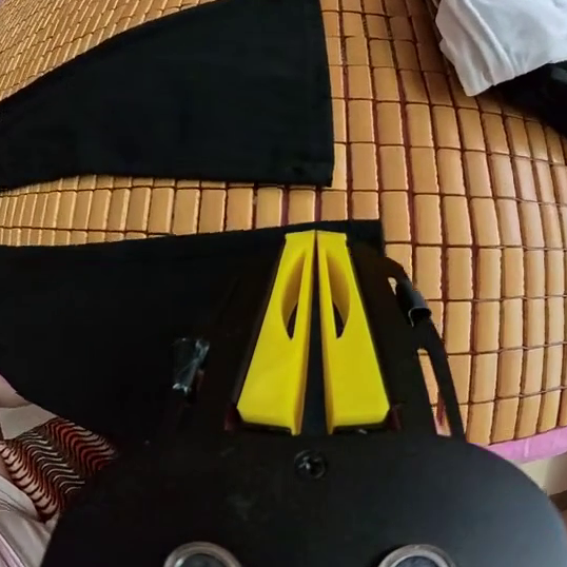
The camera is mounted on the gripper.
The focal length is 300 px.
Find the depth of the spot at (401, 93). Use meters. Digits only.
0.220
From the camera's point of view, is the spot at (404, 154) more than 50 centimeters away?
No
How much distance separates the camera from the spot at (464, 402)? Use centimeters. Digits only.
21.0
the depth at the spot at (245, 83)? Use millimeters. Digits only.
241
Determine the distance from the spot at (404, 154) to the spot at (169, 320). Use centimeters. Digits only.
24.7
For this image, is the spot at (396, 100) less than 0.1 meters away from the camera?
No
